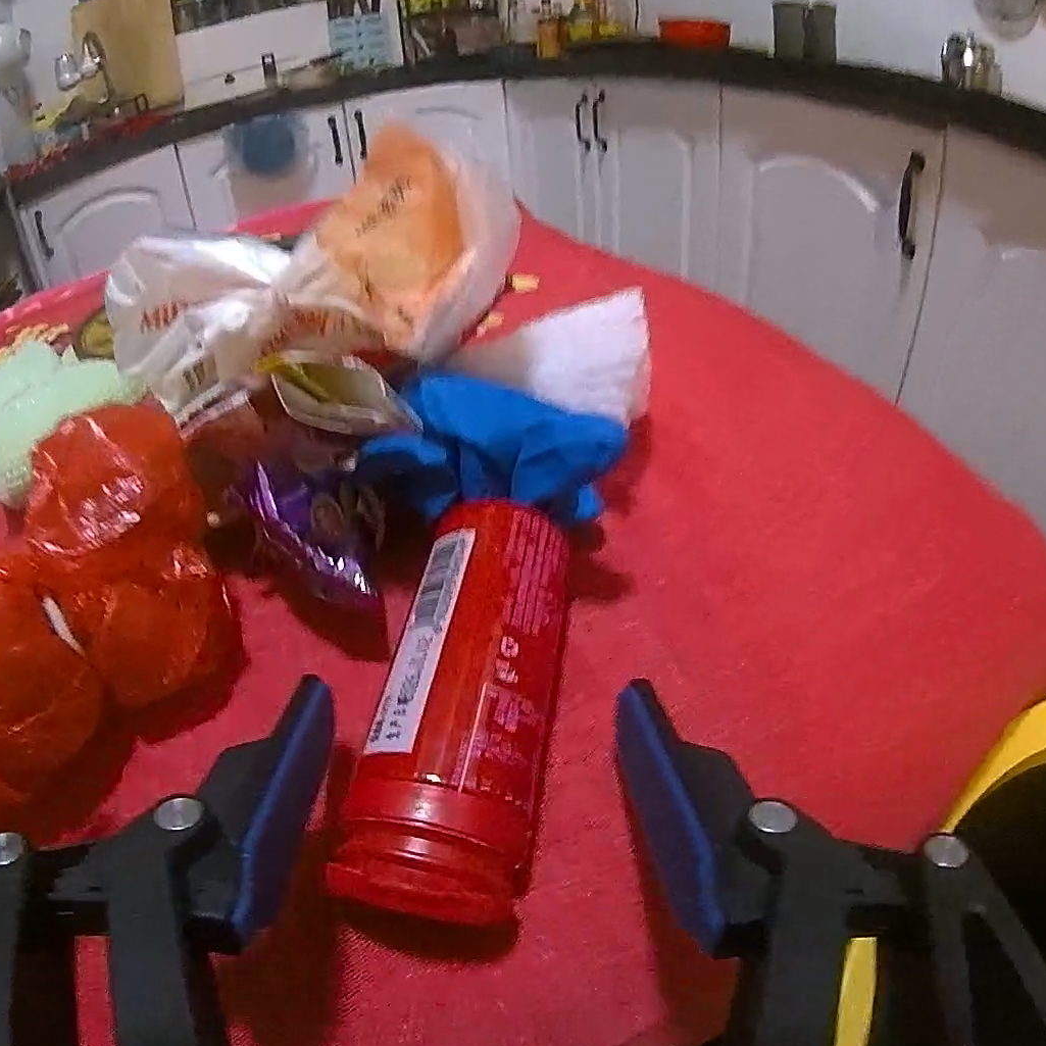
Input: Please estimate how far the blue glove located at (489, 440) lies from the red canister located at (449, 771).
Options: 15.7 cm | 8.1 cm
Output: 8.1 cm
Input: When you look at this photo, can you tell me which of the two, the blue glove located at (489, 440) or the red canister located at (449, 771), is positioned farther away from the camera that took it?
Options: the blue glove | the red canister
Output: the blue glove
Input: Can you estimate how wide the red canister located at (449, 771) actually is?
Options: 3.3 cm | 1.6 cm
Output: 3.3 cm
